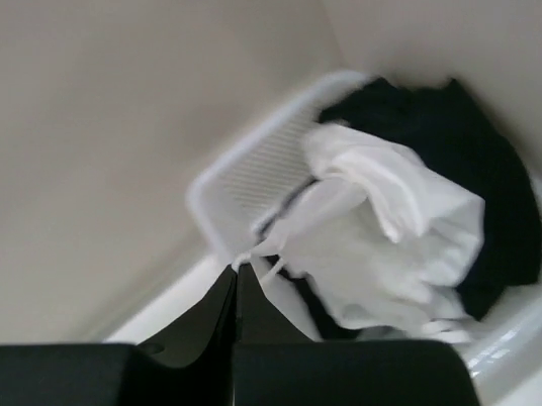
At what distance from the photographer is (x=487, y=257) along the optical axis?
0.338 meters

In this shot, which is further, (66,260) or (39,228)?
(66,260)

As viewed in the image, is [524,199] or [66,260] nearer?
[524,199]

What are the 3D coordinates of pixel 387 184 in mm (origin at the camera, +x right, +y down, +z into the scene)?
(99, -16, 346)

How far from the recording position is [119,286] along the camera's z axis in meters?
0.551

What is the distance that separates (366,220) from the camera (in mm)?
371

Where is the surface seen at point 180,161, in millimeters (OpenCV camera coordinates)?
(-109, -50, 478)

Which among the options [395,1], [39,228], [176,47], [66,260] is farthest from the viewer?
[66,260]

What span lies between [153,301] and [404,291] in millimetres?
369

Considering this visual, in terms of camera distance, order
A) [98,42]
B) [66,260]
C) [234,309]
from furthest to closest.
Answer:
[66,260] → [98,42] → [234,309]

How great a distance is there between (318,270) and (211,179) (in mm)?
189

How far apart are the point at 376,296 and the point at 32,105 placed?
361 mm

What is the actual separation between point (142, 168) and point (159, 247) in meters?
0.139

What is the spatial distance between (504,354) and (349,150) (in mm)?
207

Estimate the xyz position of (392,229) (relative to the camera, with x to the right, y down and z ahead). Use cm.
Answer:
(10.2, 2.3, 33.9)

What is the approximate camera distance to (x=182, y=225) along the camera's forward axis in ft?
1.791

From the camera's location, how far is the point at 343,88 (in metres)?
0.499

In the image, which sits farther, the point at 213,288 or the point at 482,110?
the point at 482,110

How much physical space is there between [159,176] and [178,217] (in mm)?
78

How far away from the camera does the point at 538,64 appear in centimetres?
24.6

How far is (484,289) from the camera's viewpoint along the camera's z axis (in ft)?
1.123

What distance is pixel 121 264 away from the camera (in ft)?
1.734

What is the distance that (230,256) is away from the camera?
44.6 centimetres
